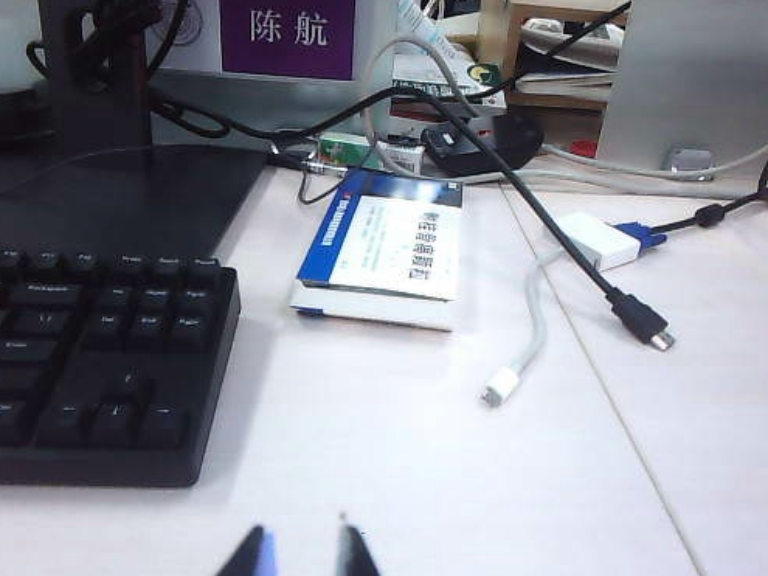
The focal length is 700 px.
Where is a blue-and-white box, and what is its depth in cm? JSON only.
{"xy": [385, 249], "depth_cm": 45.9}
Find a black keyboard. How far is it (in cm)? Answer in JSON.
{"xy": [38, 360], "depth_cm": 29.9}
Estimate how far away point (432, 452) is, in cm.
32.5
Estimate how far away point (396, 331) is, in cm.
40.9
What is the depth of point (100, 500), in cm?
29.0
